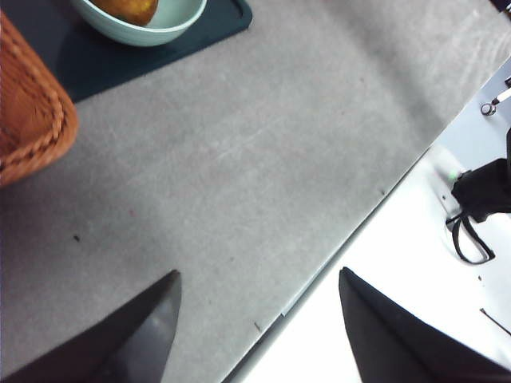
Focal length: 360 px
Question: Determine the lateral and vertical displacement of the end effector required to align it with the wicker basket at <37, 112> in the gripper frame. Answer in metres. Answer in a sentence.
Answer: The sideways and vertical offset from the gripper's axis to the wicker basket at <37, 112> is 0.149 metres left and 0.036 metres up.

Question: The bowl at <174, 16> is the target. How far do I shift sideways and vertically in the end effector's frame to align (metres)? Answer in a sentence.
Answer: To line the gripper up with the bowl at <174, 16> in its own frame, it should move 0.085 metres left and 0.107 metres up.

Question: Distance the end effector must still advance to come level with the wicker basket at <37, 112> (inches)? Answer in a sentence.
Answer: Ignoring sideways offset, the wicker basket at <37, 112> is ahead of the fingertips along the approach axis by 5.5 inches.

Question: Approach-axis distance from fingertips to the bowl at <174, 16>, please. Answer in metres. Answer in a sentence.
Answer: The axial distance from the jaws to the bowl at <174, 16> is 0.282 metres.

